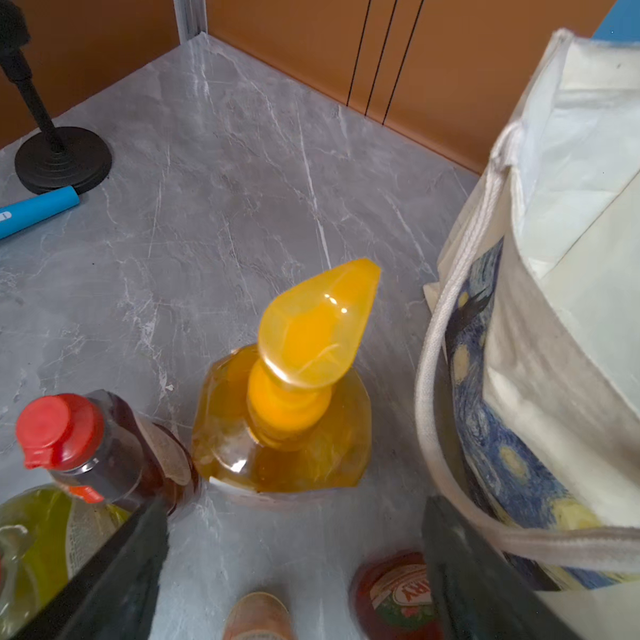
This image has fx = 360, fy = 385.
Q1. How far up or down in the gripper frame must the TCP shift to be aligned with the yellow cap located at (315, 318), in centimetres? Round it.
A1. Up 4 cm.

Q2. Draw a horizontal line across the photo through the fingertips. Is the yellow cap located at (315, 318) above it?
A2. Yes.

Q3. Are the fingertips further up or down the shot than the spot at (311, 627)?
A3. Up.

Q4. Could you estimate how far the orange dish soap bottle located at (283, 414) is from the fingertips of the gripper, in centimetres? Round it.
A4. 5 cm.

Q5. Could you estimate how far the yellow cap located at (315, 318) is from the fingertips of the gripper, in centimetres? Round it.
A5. 5 cm.

